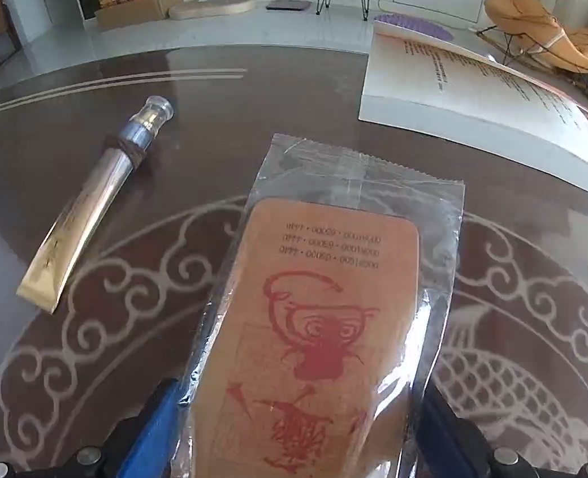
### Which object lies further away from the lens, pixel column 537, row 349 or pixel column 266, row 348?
Pixel column 537, row 349 is farther.

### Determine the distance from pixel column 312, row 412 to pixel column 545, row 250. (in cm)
roughly 16.0 cm

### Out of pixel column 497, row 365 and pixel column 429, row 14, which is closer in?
Pixel column 497, row 365 is the nearer one.

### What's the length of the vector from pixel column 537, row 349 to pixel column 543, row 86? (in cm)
Estimated: 24.8 cm.

